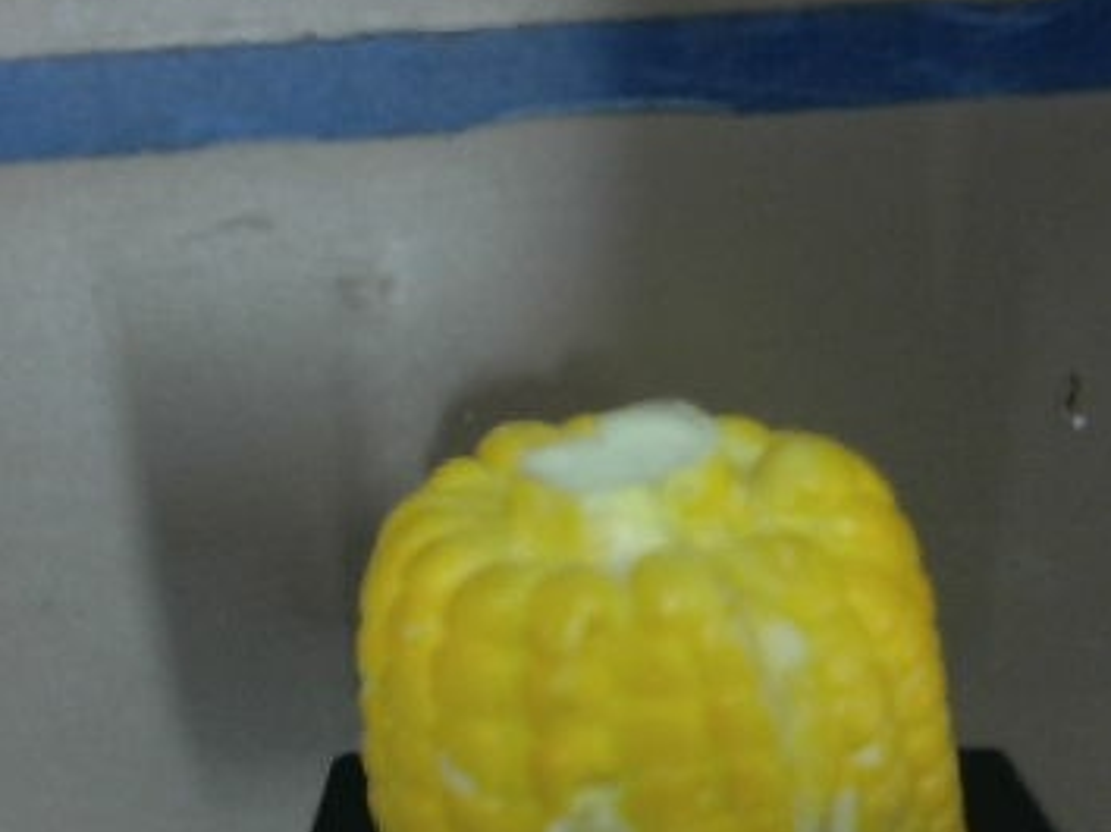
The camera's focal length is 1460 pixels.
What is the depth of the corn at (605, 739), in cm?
12.0
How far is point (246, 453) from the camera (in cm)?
14.8
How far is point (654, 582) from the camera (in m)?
0.113
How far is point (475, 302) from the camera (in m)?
0.145
